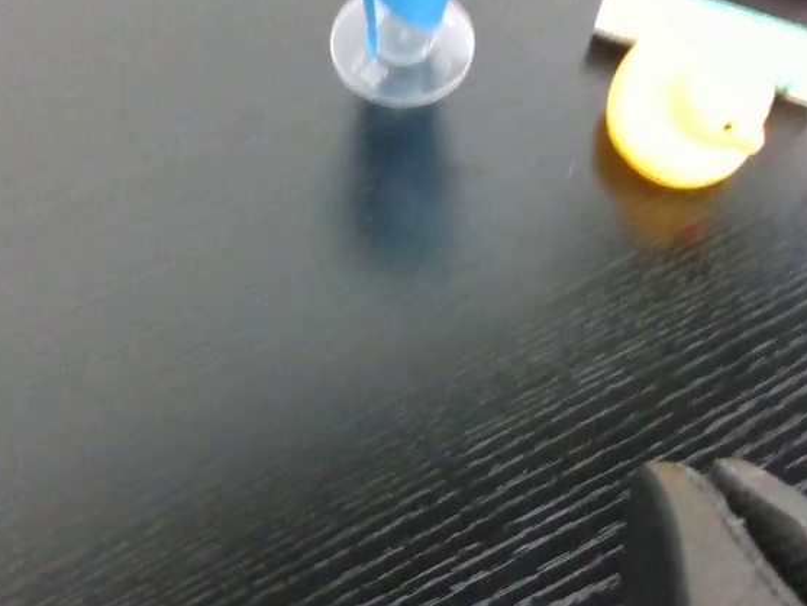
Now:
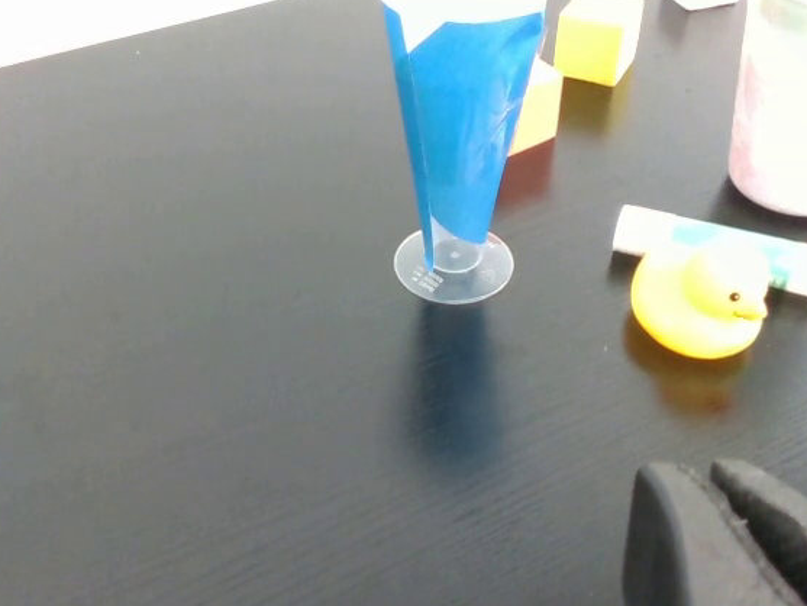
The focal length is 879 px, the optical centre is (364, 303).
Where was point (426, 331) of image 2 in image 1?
[366, 141]
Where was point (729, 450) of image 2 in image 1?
[696, 298]
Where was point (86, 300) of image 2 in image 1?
out of view
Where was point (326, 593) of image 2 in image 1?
[251, 469]
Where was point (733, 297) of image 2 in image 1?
[727, 128]
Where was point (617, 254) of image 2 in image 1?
[599, 40]
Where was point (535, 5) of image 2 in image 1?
out of view
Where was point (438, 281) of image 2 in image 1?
[382, 73]
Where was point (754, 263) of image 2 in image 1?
[758, 79]
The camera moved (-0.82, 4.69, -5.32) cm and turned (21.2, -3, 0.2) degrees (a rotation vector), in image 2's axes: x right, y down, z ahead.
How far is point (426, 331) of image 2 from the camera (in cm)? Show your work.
Same point in image 1: (366, 141)
Lens distortion: small
Without the rotation = (366, 141) rotated by (-21.2, 3, -0.2) degrees = (413, 470)
Shift in y = 470 − 331 = 139 px
Pixels from centre = 470 − 303 = 167 px
Depth = (focal length × move down − pixels from centre × move ahead) ÷ shift = (879 × 4.69 − 167 × (-5.32)) ÷ 139 = (4122.51 − (-888.44)) ÷ 139 = 5010.95 ÷ 139 = 36.0 cm
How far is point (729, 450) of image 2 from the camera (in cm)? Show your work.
Same point in image 1: (696, 298)
Lens distortion: small
Without the rotation = (696, 298) rotated by (-21.2, 3, -0.2) degrees = (777, 641)
Shift in y = 641 − 450 = 191 px
Pixels from centre = 641 − 303 = 338 px
Depth = (focal length × move down − pixels from centre × move ahead) ÷ shift = (879 × 4.69 − 338 × (-5.32)) ÷ 191 = (4122.51 − (-1798.16)) ÷ 191 = 5920.67 ÷ 191 = 31.0 cm
